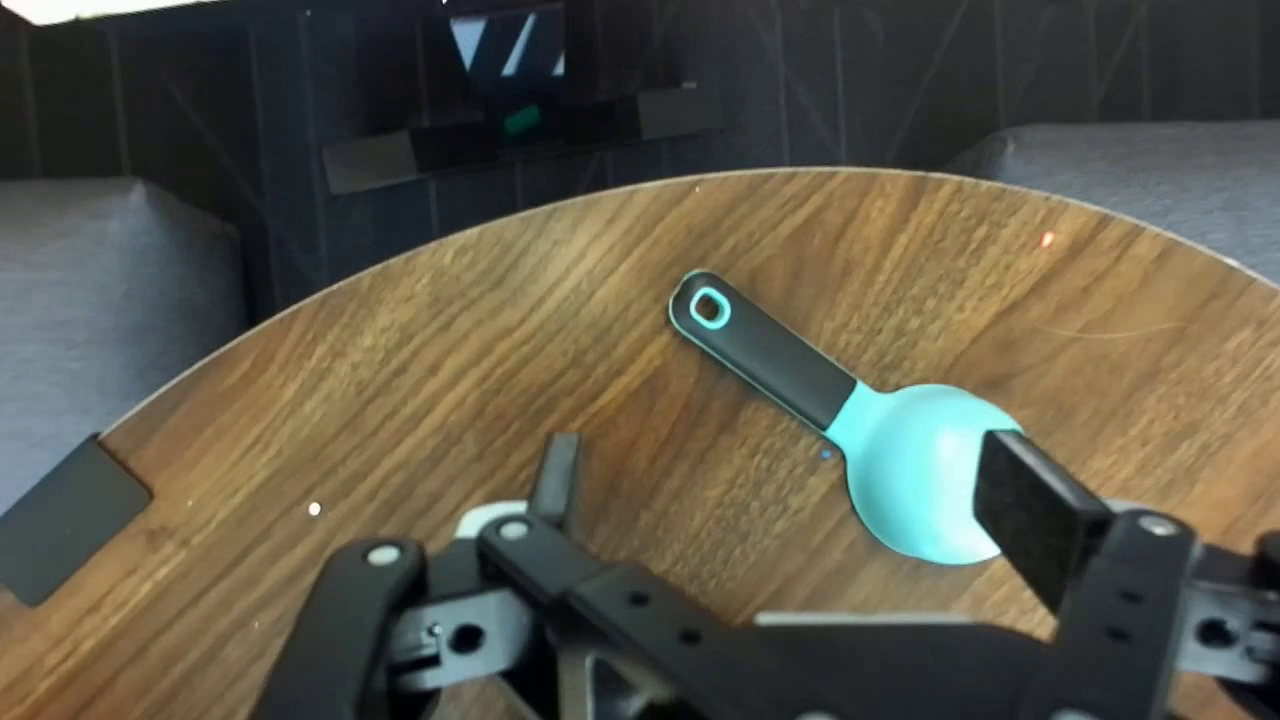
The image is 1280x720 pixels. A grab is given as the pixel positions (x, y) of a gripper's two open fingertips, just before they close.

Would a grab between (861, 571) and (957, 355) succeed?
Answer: Yes

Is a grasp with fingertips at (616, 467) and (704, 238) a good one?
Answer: No

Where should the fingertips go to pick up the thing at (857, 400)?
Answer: [[812, 485], [969, 467]]

